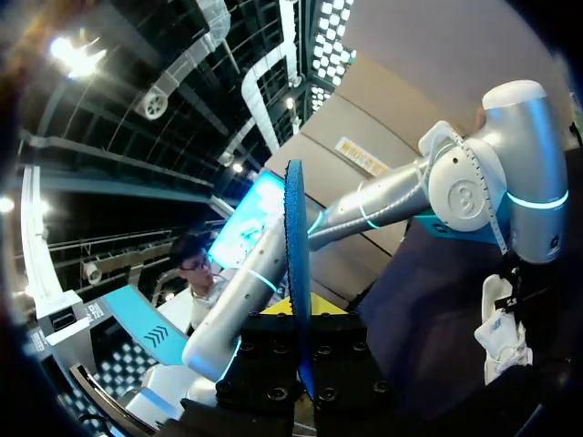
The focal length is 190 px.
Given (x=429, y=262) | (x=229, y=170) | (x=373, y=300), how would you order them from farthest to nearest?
1. (x=229, y=170)
2. (x=373, y=300)
3. (x=429, y=262)

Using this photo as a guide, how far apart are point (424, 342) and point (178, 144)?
321.61 inches

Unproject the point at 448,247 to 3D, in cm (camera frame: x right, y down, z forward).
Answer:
(53.1, 8.6, 56.0)

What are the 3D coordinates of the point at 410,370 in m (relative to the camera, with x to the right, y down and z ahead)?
(0.307, 0.428, 0.370)

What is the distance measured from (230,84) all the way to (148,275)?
9.21 m

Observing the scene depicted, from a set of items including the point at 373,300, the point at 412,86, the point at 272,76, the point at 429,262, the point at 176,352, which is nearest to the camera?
the point at 429,262

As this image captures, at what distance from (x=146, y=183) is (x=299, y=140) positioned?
6.65 m

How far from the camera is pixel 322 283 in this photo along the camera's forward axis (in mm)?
2216

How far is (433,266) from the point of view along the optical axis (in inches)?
23.25

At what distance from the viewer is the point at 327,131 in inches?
84.09

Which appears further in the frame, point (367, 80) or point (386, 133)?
point (386, 133)

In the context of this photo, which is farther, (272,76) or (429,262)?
(272,76)

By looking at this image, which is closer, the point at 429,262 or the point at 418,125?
the point at 429,262

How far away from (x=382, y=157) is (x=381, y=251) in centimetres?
115.9

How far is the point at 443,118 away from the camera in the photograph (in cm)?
135.9

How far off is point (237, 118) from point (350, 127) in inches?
273.23

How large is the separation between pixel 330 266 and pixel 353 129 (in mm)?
1691

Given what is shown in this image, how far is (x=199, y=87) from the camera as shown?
4.39 metres

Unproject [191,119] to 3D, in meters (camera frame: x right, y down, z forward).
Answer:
(-4.224, -3.902, 5.495)

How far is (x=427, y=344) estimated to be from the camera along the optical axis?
1.285 ft

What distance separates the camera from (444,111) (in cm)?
122.2

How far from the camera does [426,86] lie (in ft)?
3.62

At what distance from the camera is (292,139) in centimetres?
207.4
